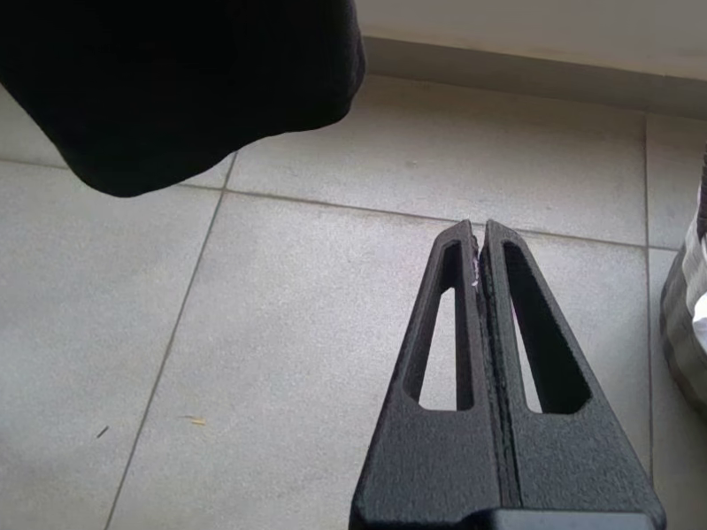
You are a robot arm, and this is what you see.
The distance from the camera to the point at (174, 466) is 693 millimeters.
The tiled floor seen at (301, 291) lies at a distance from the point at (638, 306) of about 446 millimeters.
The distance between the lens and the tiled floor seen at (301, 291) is 770 millimeters.
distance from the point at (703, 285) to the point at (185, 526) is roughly 590 millimeters
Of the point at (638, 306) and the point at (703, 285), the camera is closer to the point at (703, 285).
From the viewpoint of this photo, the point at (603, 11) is 698 millimeters away.
